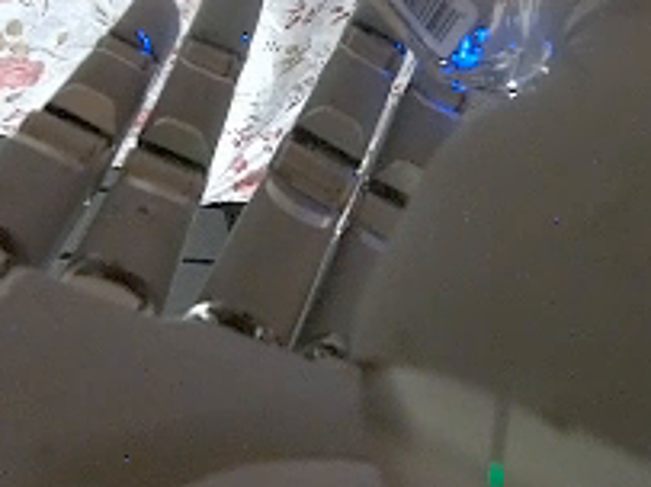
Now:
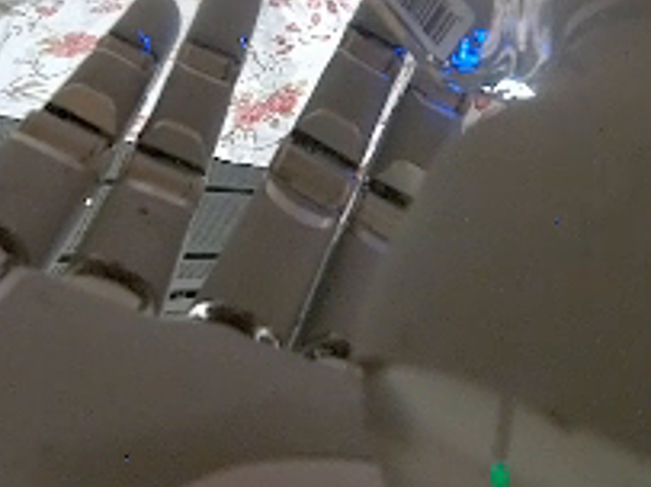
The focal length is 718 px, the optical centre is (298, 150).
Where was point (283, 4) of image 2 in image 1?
hidden
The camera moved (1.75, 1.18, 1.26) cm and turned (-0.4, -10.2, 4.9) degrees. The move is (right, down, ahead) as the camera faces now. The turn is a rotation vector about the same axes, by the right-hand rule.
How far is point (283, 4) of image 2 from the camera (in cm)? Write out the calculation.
Match in image 1: hidden, so can't triangulate
Estimated depth ≈ 77.6 cm
